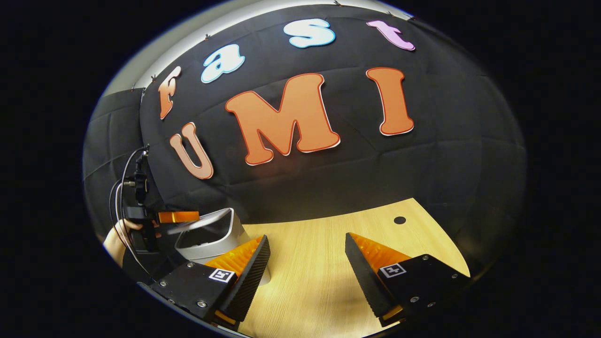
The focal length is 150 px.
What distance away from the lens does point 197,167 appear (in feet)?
1.89

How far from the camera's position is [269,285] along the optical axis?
389mm

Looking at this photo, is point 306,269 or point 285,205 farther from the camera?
point 285,205

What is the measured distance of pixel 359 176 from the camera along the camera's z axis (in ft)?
1.72

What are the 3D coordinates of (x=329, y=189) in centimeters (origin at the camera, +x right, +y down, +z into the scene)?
(10.9, 7.0, 56.5)

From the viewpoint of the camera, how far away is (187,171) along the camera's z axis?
587mm

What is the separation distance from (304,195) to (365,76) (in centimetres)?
53.2

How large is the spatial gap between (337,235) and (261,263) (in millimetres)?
504

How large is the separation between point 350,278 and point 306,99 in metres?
0.64

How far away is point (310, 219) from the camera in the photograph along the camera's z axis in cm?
67.1

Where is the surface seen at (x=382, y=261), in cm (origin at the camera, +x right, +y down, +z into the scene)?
(5.9, 7.2, 8.1)

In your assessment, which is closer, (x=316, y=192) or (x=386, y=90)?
(x=386, y=90)

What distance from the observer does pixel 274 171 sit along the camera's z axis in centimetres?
54.5

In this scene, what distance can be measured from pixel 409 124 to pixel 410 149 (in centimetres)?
10.7

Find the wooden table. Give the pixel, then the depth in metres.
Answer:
[324, 244], 0.520 metres

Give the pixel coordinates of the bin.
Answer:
[220, 241]

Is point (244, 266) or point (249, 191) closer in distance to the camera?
point (244, 266)

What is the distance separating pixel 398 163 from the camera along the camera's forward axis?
1.581ft

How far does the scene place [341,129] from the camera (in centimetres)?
45.2
